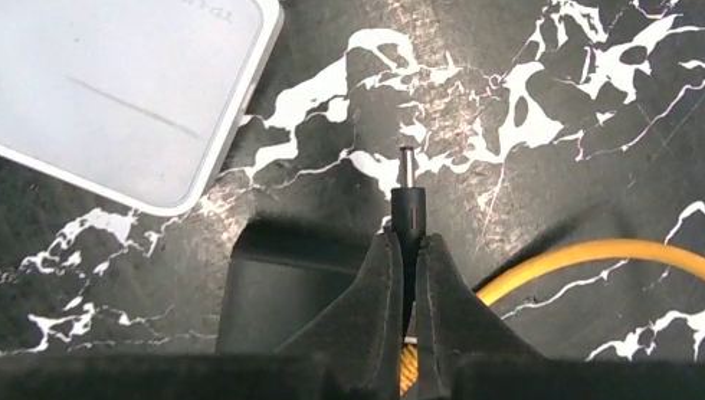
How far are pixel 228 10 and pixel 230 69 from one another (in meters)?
0.016

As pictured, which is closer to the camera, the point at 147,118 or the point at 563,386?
the point at 563,386

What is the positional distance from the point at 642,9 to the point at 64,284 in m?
0.205

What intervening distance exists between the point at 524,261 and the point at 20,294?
6.28 inches

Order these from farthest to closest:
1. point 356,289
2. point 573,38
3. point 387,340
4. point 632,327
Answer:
point 632,327 > point 573,38 > point 356,289 > point 387,340

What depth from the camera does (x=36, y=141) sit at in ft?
0.571

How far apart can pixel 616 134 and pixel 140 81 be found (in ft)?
0.487

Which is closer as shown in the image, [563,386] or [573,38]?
[563,386]

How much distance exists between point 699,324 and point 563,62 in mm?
109

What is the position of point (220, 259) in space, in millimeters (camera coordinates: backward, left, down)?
(-206, 41, 19)

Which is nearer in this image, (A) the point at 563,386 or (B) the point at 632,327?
(A) the point at 563,386

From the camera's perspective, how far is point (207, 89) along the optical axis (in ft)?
0.567

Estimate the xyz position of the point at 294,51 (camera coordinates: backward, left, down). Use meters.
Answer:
(-0.194, 0.018, -0.046)

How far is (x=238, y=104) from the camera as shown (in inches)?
6.87

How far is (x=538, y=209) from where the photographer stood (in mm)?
206

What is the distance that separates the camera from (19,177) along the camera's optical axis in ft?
0.653

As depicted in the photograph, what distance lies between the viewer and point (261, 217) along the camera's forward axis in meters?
0.204

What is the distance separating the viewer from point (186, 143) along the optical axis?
176mm

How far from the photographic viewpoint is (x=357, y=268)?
0.187 metres

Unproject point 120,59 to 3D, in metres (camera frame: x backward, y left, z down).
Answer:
(-0.170, 0.061, -0.037)

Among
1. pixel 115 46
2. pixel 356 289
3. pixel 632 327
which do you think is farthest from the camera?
pixel 632 327

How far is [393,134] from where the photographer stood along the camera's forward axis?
0.200 metres

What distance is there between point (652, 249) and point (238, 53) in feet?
0.434
